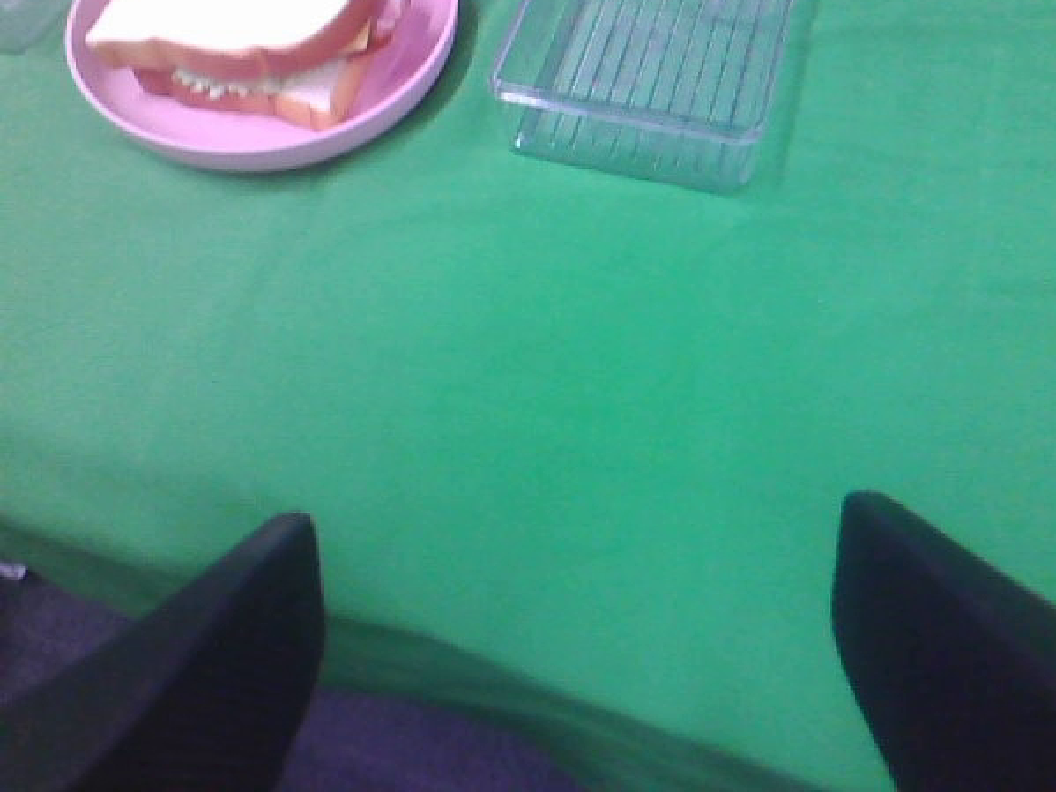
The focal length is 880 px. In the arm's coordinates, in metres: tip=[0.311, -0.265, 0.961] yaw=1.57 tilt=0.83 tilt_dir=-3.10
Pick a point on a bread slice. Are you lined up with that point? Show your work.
Bread slice: pixel (214, 11)
Spot straight below the gripper: (572, 698)
Gap right in the picture ~ -0.173 m
Gap up in the picture ~ 0.310 m
Picture right, in the arm's axes = (cos(yaw), sin(yaw)) = (cos(1.57), sin(1.57)) = (0.001, 1.000)
Picture up, in the arm's axes = (-sin(yaw), cos(yaw)) = (-1.000, 0.001)
Move = gap right * picture right + gap up * picture up = -0.173 * (0.001, 1.000) + 0.310 * (-1.000, 0.001) = (-0.310, -0.173) m
Target = tip + move = (0.311, -0.265) + (-0.310, -0.173) = (0.001, -0.438) m
Length of the move = sqrt((-0.310)**2 + (-0.173)**2) = 0.355 m
Lined up (within 0.02 m)? 0.355 >= 0.02, so no
